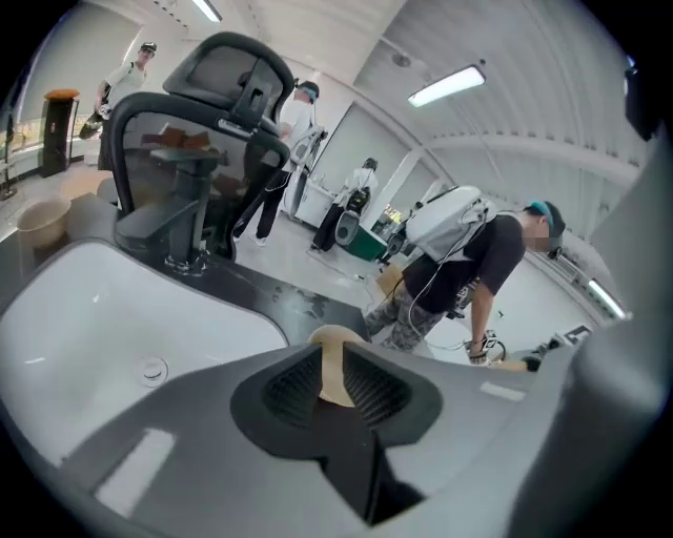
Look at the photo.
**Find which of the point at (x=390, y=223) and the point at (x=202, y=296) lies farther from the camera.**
The point at (x=390, y=223) sits farther back.

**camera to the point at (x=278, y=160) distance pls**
Depth: 46.3 cm.

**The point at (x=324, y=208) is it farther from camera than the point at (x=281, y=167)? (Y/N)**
Y

